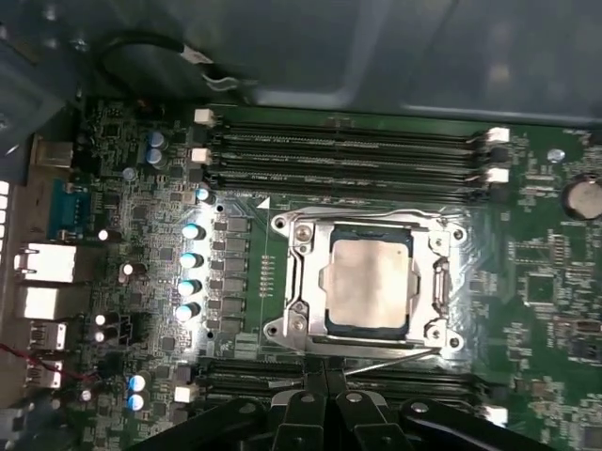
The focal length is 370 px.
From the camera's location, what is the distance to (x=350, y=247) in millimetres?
188

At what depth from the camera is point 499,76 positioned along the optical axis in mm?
159

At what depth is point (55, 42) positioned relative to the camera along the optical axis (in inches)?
5.53

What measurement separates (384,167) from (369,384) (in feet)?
0.367

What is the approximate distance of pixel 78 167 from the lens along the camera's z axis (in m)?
0.181

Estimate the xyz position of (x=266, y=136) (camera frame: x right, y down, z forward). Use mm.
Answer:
(-17, -50, 199)

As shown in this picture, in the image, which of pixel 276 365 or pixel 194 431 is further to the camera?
pixel 276 365

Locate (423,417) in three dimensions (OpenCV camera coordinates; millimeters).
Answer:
(33, 50, 99)

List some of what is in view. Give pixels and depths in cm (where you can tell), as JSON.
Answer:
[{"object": "thin wire lever", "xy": [402, 360]}, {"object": "cpu cover", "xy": [438, 282], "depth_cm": 18.9}, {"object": "green motherboard", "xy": [527, 272], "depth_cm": 19.5}]

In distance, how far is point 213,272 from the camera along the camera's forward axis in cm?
19.4

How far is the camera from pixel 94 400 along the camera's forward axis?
189 millimetres

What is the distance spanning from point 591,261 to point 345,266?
132 mm

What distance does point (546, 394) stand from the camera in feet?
0.625

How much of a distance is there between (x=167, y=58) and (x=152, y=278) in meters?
0.107

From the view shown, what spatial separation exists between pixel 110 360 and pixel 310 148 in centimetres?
14.9

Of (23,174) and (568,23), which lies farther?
(23,174)

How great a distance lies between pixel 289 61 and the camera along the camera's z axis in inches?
6.43

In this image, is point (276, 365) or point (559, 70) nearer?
point (559, 70)
